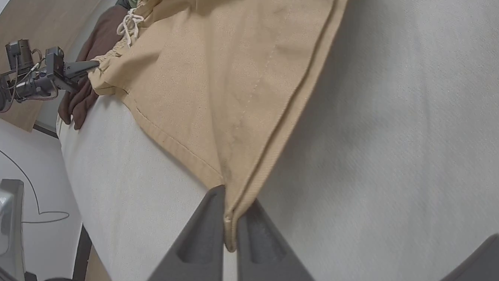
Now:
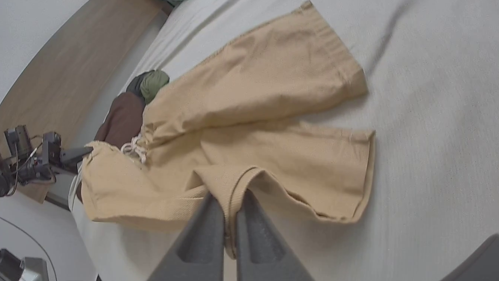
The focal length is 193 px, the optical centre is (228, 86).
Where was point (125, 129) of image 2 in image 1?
[108, 40]
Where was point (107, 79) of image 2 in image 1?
[98, 3]
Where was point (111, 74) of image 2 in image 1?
out of view
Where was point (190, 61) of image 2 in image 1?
out of view
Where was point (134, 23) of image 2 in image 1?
out of view
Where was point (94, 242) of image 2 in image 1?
[70, 160]
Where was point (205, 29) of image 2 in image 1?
out of view
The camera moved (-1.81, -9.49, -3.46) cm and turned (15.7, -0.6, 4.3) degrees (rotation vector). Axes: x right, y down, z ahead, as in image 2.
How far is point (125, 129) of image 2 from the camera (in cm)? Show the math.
Same point in image 1: (108, 40)
Lens distortion: too large to triangulate
Depth ~ 50.4 cm
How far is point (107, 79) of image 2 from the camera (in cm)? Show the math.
Same point in image 1: (98, 3)
Lens distortion: too large to triangulate
Depth ~ 96.3 cm
